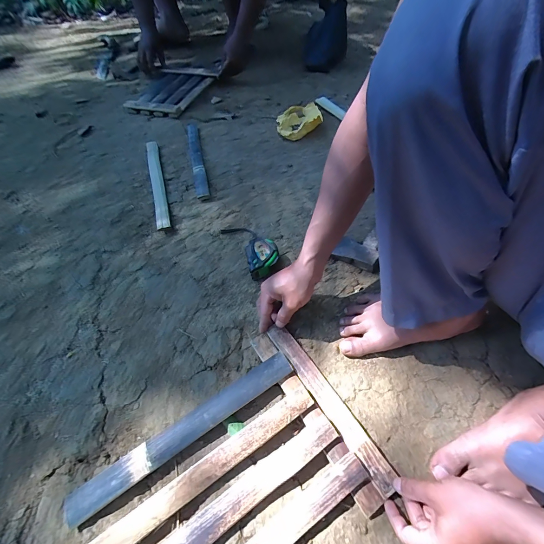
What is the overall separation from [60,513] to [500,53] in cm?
65.1

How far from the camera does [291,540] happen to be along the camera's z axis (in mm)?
358

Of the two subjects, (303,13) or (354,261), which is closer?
(354,261)

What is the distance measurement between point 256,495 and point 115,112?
118.4cm

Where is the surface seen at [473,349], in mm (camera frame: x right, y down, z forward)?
(339, 129, 484)

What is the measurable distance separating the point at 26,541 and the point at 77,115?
117.5 centimetres

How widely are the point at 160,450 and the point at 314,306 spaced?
1.089ft

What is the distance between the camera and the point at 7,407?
0.481 m

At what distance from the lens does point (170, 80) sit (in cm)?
111.7

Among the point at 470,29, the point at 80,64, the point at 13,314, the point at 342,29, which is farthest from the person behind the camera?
the point at 80,64

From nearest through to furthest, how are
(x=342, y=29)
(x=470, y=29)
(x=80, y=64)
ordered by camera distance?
(x=470, y=29)
(x=342, y=29)
(x=80, y=64)

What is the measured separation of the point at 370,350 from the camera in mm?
480

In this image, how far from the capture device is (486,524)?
0.290 meters

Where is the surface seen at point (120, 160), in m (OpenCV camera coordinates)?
(-0.435, -0.321, 0.843)

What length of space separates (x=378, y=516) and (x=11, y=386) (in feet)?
1.983

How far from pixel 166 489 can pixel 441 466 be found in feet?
1.227

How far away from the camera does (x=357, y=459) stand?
396 mm

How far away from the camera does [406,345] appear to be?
488mm

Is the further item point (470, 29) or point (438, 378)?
point (438, 378)

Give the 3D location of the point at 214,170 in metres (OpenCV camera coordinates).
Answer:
(-0.155, -0.274, 0.790)

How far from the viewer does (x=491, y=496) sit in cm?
29.8

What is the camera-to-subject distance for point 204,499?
15.61 inches

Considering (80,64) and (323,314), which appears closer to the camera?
(323,314)
